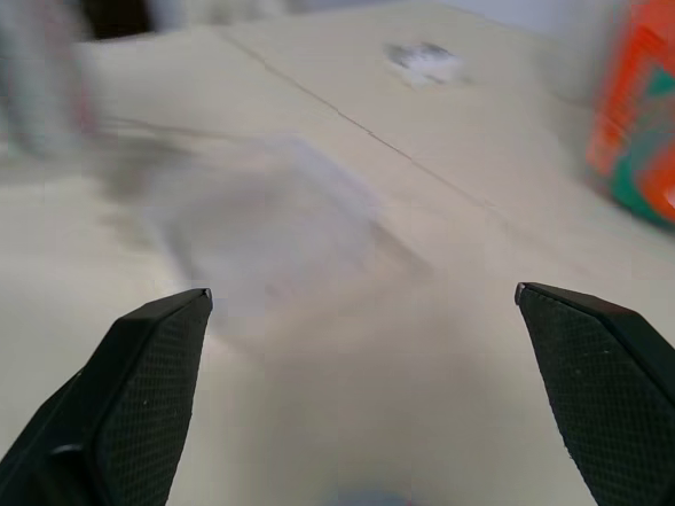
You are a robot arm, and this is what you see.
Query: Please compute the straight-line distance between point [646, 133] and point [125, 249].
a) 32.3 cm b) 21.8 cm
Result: a
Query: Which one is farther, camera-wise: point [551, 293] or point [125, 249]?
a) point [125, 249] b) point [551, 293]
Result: a
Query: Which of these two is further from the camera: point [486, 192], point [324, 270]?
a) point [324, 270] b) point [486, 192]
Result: b
